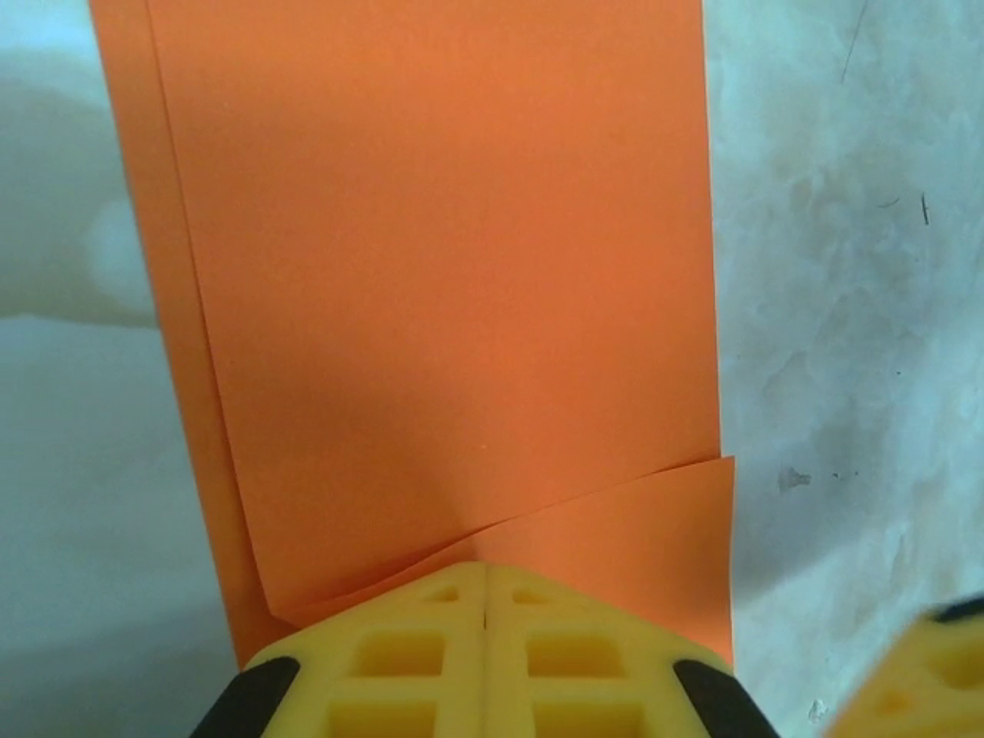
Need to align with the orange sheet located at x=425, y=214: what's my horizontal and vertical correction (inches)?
Left by 0.3 inches / up by 2.2 inches
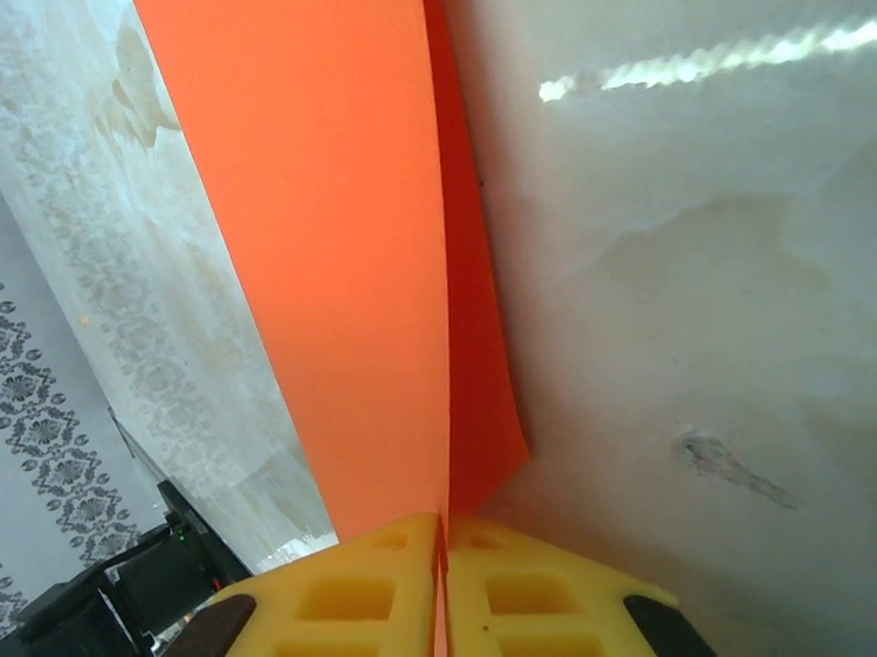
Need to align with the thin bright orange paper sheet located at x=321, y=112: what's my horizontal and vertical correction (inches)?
Left by 0.8 inches / up by 2.6 inches
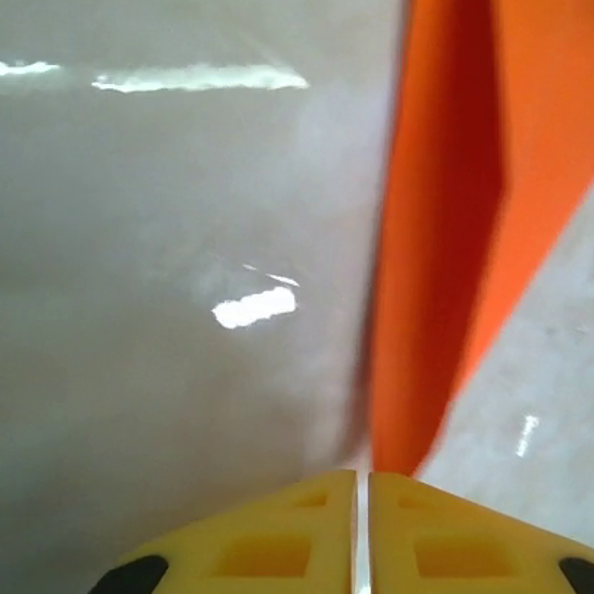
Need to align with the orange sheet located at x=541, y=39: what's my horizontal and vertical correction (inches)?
Right by 1.3 inches / up by 2.7 inches
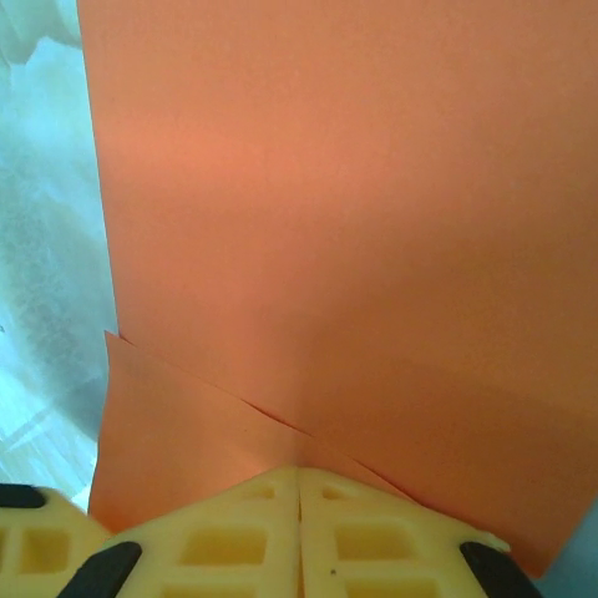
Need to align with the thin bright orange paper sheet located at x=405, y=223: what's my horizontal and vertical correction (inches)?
Right by 0.5 inches / up by 2.2 inches
